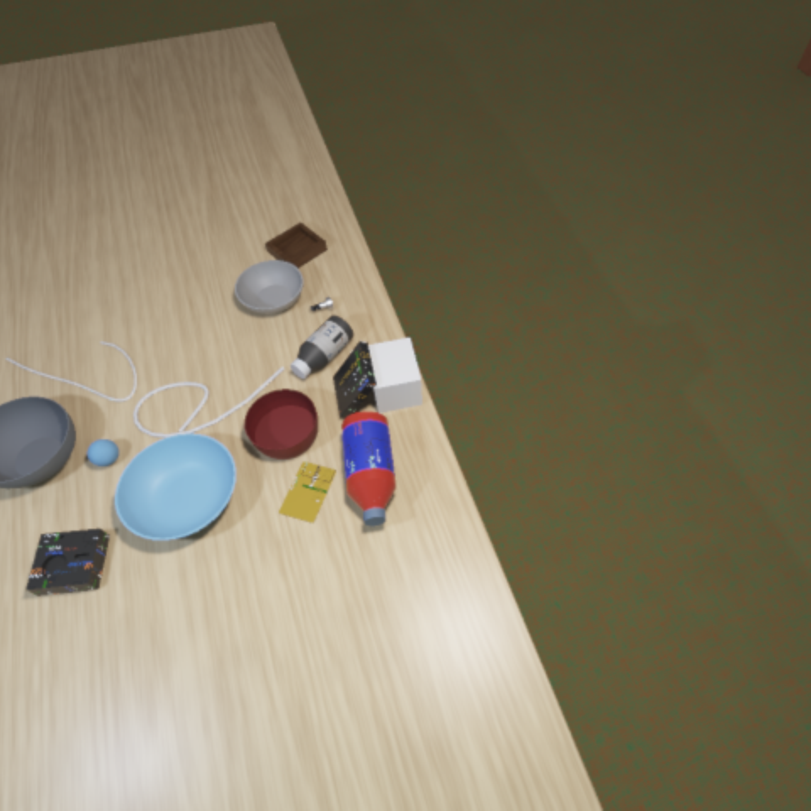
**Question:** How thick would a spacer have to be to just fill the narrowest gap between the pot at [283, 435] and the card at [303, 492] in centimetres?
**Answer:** 1 centimeter

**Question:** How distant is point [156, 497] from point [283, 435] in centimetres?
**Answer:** 19 centimeters

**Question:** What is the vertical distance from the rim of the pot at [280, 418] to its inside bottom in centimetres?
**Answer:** 4 centimeters

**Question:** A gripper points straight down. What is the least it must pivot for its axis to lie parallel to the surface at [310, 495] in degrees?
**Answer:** 90 degrees

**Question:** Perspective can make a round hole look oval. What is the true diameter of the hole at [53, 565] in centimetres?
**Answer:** 3 centimeters

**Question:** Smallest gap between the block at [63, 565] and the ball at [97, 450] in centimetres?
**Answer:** 10 centimeters

